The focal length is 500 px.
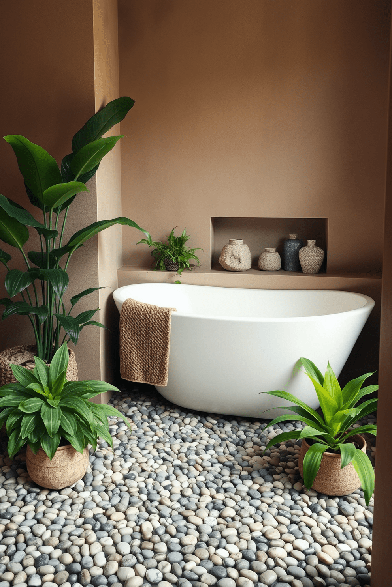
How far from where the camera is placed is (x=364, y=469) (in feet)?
6.31

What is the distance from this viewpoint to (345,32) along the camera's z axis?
3.01 meters

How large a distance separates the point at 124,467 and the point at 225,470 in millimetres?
462

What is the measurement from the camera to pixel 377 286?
118 inches

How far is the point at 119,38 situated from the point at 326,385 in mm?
2548

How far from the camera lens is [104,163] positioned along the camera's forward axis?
2.95 metres

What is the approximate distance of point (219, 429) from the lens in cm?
263

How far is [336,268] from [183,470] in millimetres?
1708

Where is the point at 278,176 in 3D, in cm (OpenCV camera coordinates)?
(54, -76, 325)

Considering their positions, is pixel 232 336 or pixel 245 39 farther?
pixel 245 39

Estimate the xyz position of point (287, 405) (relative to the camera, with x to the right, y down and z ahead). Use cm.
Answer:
(47, 58, 258)

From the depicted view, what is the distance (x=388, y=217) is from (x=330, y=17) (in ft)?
7.59

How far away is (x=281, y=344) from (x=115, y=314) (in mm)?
1139

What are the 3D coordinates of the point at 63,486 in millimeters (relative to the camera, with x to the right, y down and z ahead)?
(-560, 813, 2090)

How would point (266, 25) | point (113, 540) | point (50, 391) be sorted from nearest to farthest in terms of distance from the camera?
1. point (113, 540)
2. point (50, 391)
3. point (266, 25)

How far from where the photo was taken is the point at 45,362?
2279 mm

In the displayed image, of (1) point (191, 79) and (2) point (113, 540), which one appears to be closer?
(2) point (113, 540)

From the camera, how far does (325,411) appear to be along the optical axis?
211 cm

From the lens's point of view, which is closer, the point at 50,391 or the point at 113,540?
the point at 113,540

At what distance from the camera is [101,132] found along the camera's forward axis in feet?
7.88

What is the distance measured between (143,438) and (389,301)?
1.66m

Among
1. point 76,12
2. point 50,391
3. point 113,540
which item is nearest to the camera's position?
point 113,540

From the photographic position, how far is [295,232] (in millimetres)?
3453
